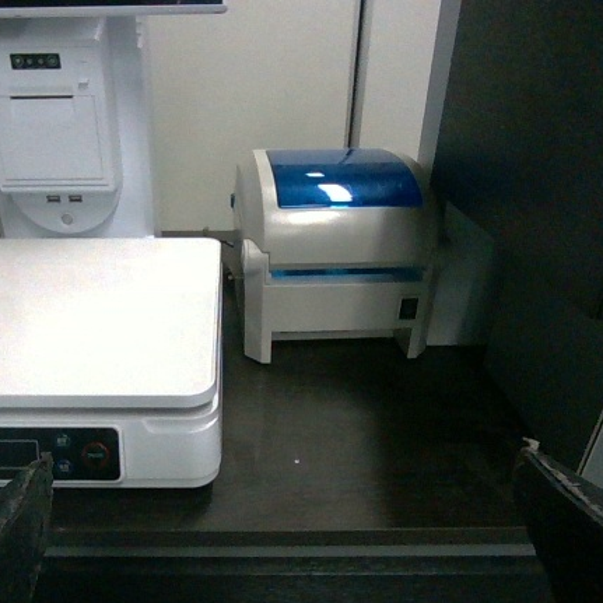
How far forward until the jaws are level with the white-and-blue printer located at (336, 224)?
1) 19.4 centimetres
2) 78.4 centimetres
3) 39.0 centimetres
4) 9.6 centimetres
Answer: 3
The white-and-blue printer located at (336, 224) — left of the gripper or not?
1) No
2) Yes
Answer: 1
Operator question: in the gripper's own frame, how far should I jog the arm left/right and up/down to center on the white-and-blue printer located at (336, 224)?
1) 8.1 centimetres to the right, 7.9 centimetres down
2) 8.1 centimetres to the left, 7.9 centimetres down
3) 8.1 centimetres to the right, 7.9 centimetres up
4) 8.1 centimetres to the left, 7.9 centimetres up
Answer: 1
